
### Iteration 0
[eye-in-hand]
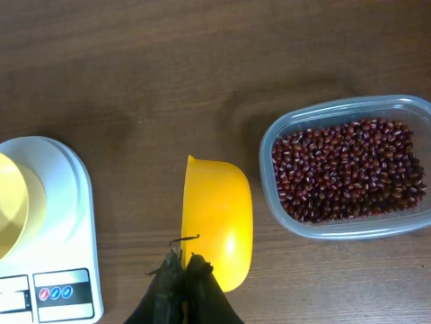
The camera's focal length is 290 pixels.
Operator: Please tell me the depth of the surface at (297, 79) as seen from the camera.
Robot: Approx. 0.361 metres.
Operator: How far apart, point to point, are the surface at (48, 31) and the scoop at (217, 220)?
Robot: Approx. 0.421 metres.
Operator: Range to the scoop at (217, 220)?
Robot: Approx. 0.114 metres.
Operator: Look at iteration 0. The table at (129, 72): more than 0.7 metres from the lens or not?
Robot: No.
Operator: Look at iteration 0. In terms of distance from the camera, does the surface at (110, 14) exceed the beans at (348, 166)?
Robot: Yes.

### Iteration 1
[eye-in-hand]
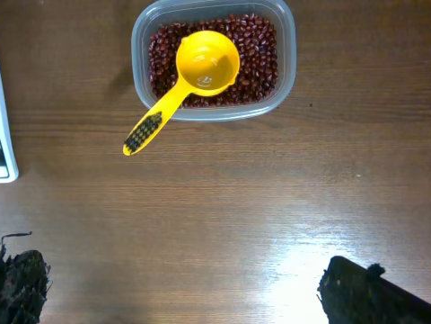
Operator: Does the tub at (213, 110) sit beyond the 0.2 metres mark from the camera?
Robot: Yes.
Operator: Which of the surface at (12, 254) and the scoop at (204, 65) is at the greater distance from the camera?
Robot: The surface at (12, 254).
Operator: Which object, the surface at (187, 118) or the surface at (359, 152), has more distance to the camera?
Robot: The surface at (359, 152).

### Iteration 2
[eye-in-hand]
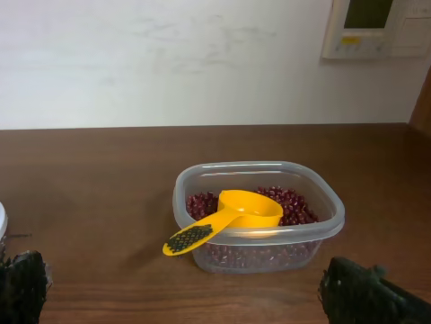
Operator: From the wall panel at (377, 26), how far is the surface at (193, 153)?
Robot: Approx. 0.426 metres.
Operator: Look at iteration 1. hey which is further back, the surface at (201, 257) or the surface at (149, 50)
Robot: The surface at (201, 257).
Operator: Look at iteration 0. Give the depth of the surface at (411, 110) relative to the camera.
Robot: Approx. 0.278 metres.
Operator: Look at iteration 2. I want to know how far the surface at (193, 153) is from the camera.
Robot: Approx. 0.520 metres.
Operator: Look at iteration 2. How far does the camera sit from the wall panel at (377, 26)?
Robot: Approx. 0.579 metres.
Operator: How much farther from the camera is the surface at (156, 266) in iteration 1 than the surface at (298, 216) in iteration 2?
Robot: 0.077 metres.
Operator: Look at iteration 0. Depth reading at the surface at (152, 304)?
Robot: Approx. 0.061 metres.
